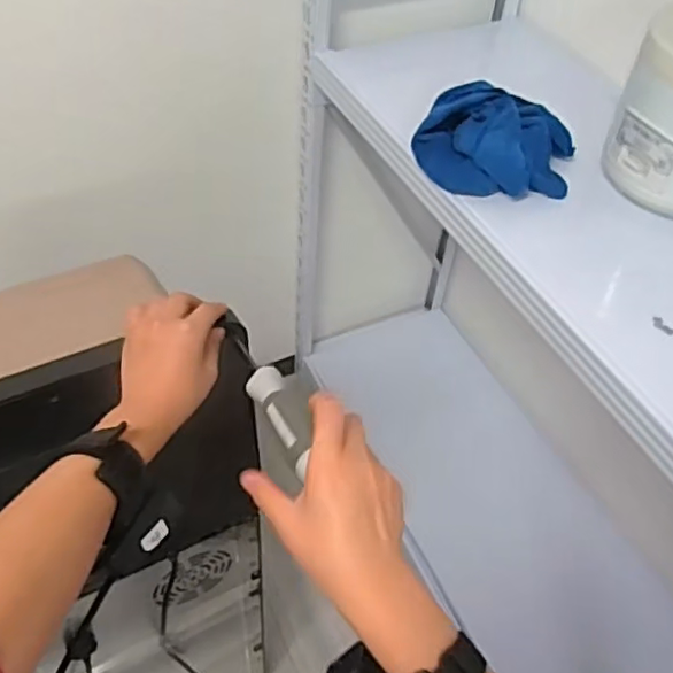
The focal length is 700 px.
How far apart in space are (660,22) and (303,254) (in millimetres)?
857

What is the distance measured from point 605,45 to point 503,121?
48.4cm

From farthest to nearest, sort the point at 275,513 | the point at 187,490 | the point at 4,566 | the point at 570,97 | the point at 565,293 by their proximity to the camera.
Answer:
the point at 570,97, the point at 565,293, the point at 187,490, the point at 275,513, the point at 4,566

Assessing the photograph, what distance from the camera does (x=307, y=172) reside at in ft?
4.558

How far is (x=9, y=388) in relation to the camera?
0.557 m

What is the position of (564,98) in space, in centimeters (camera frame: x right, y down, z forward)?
(40.3, -42.1, 123.8)

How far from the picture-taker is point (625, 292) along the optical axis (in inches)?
40.61

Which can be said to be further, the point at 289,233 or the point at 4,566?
the point at 289,233

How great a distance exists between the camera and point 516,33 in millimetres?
1306

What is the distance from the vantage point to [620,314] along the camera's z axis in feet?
3.350

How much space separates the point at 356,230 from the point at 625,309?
0.749 meters

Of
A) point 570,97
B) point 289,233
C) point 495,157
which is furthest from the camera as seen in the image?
point 289,233

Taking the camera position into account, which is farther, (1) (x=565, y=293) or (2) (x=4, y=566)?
(1) (x=565, y=293)

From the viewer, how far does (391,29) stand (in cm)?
120.7

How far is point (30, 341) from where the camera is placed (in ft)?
1.902

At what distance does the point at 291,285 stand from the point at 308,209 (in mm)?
231

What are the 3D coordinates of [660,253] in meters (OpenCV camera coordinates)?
(0.477, -0.122, 1.029)

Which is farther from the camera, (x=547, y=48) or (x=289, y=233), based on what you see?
(x=289, y=233)

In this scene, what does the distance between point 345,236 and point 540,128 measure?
2.512ft

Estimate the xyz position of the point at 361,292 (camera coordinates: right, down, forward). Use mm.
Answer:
(64, -115, 1824)

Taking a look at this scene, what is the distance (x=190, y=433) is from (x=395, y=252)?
1.066 meters

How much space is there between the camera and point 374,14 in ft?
3.852

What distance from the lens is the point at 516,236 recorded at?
1147 millimetres
